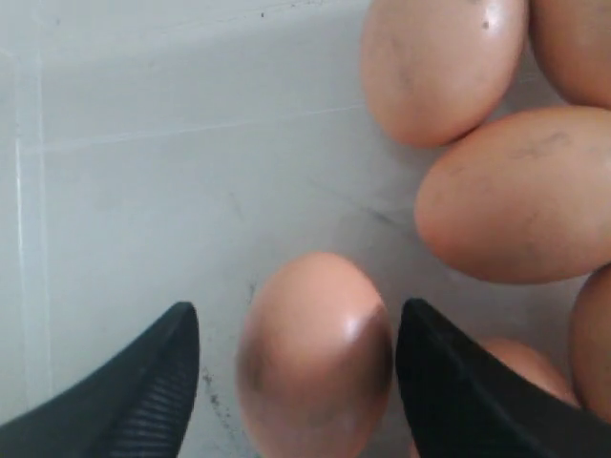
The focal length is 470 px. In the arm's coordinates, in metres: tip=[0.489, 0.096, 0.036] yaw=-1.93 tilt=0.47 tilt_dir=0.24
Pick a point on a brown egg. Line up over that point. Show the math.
Brown egg: pixel (315, 376)
Where the gripper would land: (301, 335)
Offset right in the picture ~ 0.006 m
Offset up in the picture ~ -0.007 m
Picture right, in the arm's axes = (cos(yaw), sin(yaw)) = (cos(-1.93), sin(-1.93)) = (-0.352, -0.936)
Picture up, in the arm's axes = (-sin(yaw), cos(yaw)) = (0.936, -0.352)
Move = offset right * picture right + offset up * picture up = 0.006 * (-0.352, -0.936) + (-0.007) * (0.936, -0.352) = (-0.009, -0.003) m
Goal = tip + move = (0.489, 0.096) + (-0.009, -0.003) = (0.480, 0.093) m
Distance to move = sqrt((-0.009)**2 + (-0.003)**2) = 0.009 m
Lined up before moving (within 0.02 m)? 0.009 < 0.02, so yes
